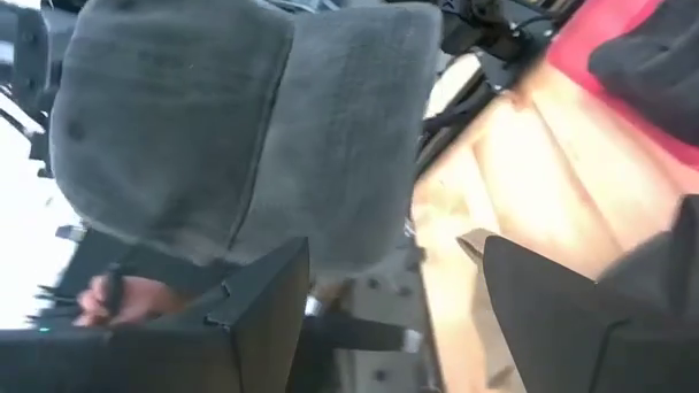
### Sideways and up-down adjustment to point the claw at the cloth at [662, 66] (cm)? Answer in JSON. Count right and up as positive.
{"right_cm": 24.5, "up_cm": 4.3}

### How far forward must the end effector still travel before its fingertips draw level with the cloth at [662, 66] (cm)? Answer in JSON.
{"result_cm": 23.9}

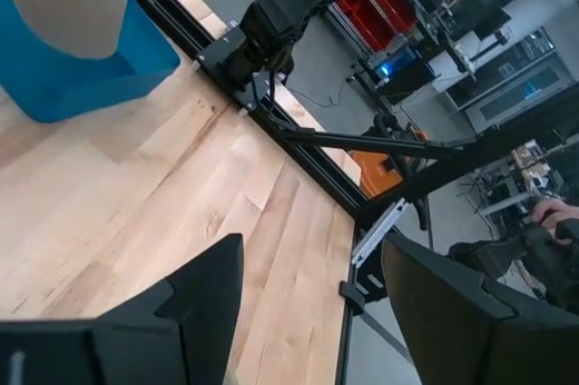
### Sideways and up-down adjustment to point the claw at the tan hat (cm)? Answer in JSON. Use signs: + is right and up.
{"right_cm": -21.3, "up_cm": 9.7}

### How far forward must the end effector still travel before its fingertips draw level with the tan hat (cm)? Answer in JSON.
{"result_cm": 28.4}

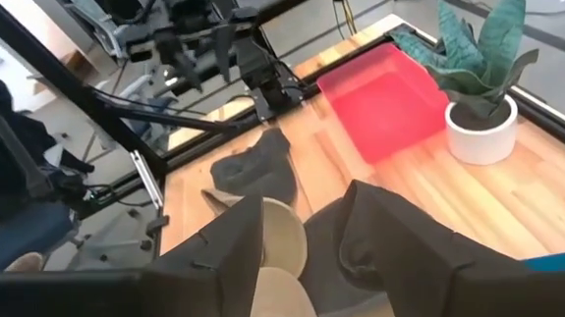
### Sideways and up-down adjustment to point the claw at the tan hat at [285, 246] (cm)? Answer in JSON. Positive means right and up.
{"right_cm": -1.6, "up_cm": -27.0}

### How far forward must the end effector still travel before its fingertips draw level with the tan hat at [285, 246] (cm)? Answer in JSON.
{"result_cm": 33.4}

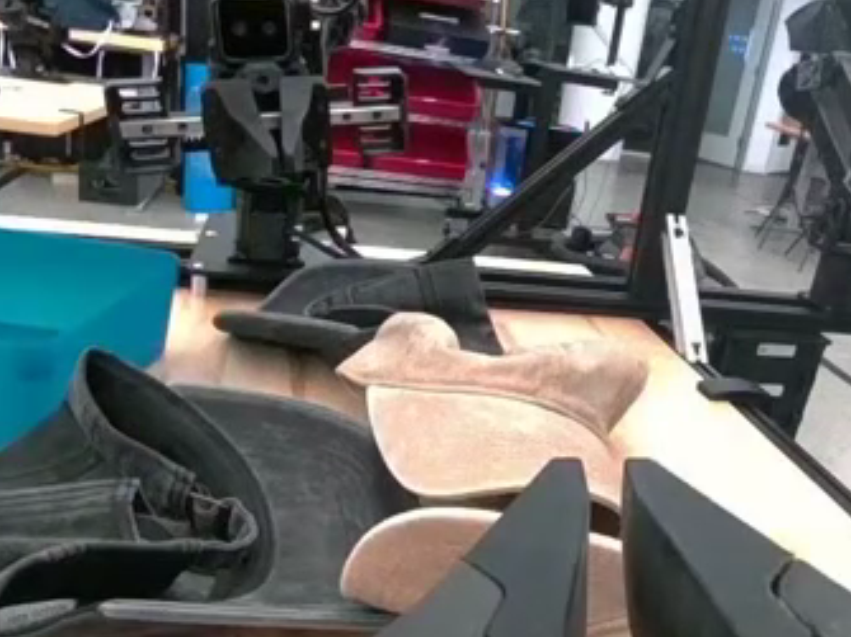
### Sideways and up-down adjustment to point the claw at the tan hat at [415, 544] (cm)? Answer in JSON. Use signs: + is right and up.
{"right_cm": -5.3, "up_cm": -11.1}

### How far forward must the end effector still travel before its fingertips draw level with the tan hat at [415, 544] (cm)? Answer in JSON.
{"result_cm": 16.3}

